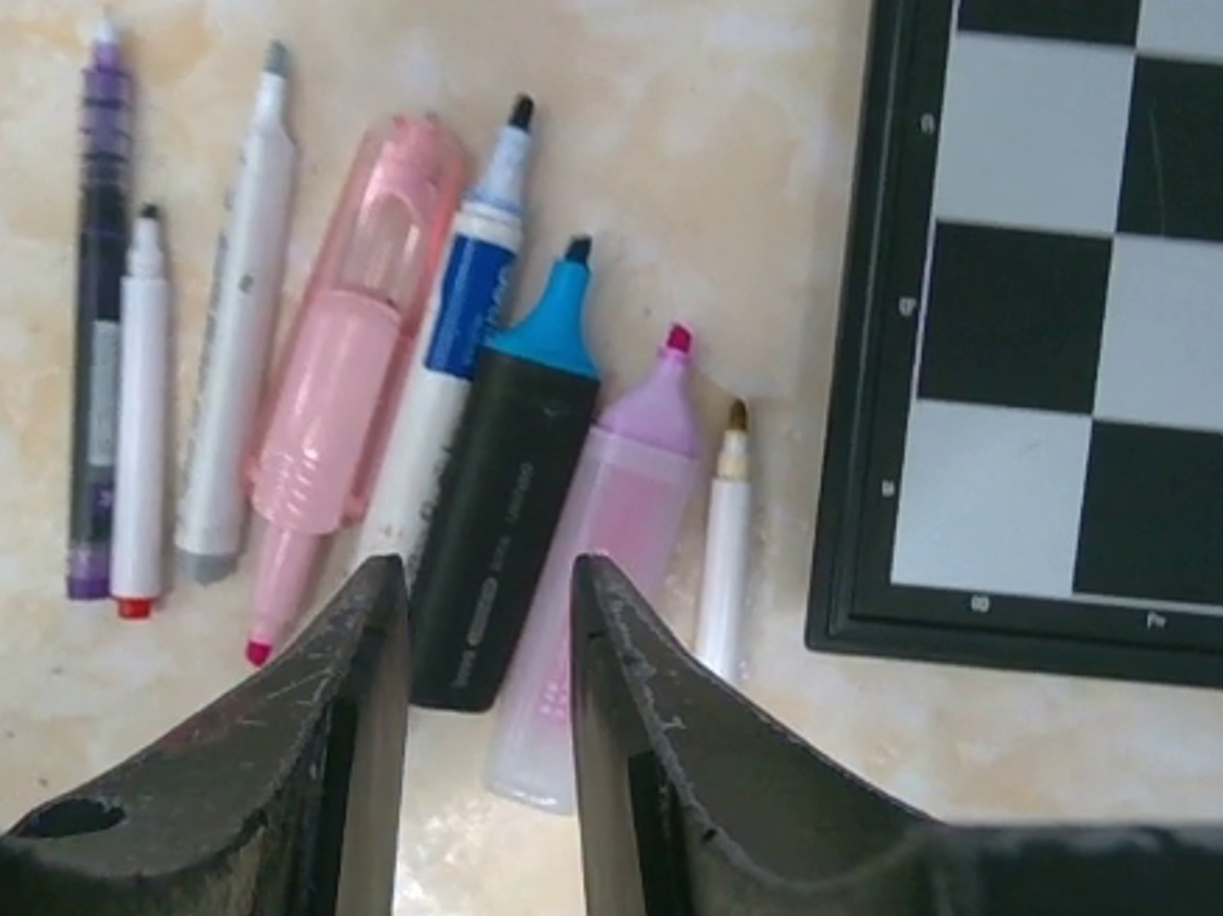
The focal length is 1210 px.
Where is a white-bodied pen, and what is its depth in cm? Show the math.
Pixel: (247, 272)
Endpoints: (202, 583), (282, 47)
Size in the image = √((282 − 202)² + (583 − 47)²) = 542 px
Real size ≈ 11.2 cm
Depth = focal length × real size / size in the image = 1210 × 11.2 / 542 = 25.0 cm
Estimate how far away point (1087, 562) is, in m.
0.237
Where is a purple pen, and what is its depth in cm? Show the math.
Pixel: (107, 68)
Endpoints: (89, 599), (109, 21)
Size in the image = √((109 − 89)² + (599 − 21)²) = 578 px
Real size ≈ 12.0 cm
Depth = focal length × real size / size in the image = 1210 × 12.0 / 578 = 25.1 cm
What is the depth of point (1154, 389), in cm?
23.6
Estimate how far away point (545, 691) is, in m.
0.246
